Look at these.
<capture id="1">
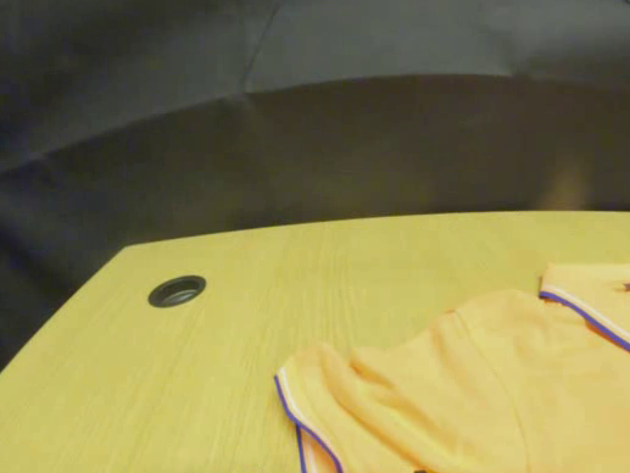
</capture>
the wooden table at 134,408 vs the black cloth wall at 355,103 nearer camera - the wooden table
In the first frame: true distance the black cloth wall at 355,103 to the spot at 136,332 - 36.4 cm
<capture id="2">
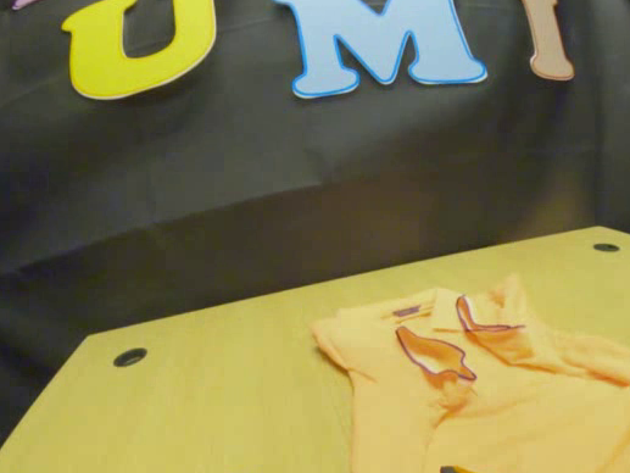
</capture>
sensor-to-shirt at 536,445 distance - 22.9 cm
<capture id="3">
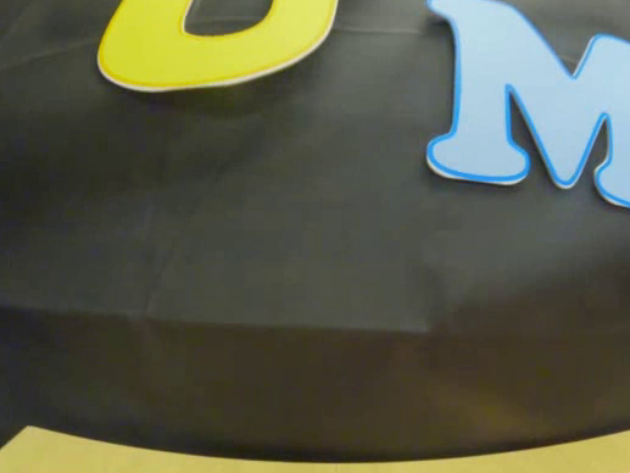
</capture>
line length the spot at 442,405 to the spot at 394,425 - 6.4 cm
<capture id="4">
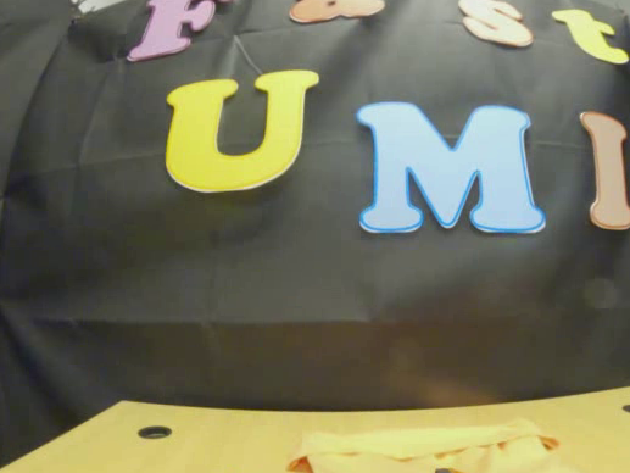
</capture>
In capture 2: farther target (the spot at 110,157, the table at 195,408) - the spot at 110,157
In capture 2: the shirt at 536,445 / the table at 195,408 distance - 35.0 cm
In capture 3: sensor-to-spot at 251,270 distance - 40.9 cm
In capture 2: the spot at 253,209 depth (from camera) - 70.7 cm
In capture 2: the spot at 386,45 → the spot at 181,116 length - 41.2 cm
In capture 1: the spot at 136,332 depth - 30.3 cm
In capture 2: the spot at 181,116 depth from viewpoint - 68.5 cm
